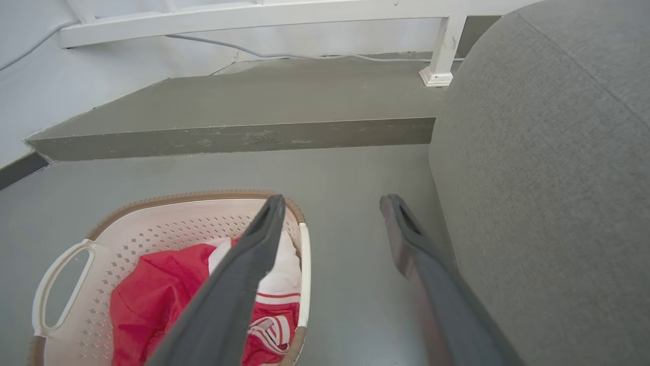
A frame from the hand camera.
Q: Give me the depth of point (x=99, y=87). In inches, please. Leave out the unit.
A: 24.8
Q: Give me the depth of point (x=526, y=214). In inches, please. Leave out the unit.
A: 7.3
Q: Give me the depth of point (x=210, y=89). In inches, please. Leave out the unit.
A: 26.5
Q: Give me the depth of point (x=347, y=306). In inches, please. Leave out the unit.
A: 14.6
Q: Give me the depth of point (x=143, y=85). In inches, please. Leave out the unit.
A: 27.7
